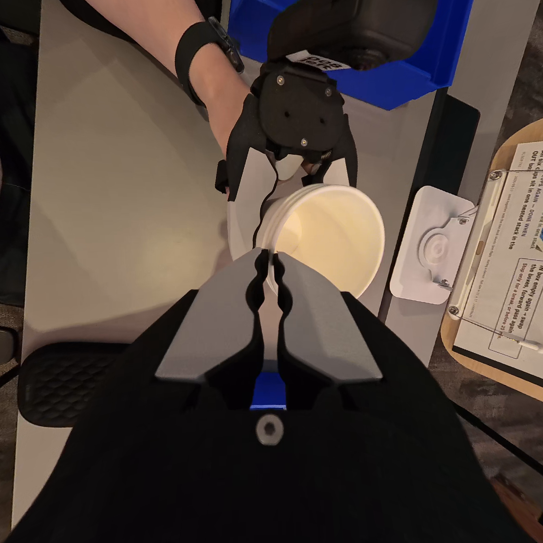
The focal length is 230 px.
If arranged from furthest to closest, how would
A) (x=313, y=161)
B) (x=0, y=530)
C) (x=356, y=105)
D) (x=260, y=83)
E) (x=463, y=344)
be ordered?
(x=0, y=530) > (x=356, y=105) > (x=463, y=344) > (x=313, y=161) > (x=260, y=83)

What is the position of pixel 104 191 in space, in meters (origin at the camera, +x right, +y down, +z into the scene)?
(-0.227, -0.109, 0.309)

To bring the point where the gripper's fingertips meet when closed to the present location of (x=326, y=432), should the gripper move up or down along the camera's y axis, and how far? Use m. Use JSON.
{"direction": "down", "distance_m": 0.044}

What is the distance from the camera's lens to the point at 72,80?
28.0 centimetres

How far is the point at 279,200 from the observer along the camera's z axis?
6.70 inches

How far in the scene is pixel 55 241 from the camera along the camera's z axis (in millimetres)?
305

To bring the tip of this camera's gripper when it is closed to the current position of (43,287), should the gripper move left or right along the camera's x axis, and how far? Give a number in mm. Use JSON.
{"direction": "left", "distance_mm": 309}

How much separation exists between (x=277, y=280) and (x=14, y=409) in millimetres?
1453

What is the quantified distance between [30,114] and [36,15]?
0.13 m

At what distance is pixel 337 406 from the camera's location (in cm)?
5.6

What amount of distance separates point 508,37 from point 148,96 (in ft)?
2.17

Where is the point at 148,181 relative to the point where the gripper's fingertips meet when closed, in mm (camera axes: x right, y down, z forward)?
(-172, -117, 178)

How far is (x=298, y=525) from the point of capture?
0.122 feet

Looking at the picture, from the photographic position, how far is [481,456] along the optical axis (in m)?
1.93

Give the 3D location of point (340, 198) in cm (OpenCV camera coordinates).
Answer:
(4.7, -5.0, 15.5)

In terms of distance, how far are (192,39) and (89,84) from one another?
0.18m

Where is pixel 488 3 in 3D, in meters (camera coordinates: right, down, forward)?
(0.390, -0.480, 0.409)

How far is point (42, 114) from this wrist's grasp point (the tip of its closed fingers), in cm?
36.1

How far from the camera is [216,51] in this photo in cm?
20.9

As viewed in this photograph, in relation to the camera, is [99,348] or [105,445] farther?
[99,348]

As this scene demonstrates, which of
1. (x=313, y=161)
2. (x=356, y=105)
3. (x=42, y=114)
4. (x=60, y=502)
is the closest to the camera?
(x=60, y=502)

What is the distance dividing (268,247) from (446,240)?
1.592ft

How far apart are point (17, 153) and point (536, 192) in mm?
754

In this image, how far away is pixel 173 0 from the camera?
0.21 metres

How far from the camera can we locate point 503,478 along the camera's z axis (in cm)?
201.6

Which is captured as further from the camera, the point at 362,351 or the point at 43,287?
the point at 43,287

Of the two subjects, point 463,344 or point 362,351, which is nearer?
point 362,351
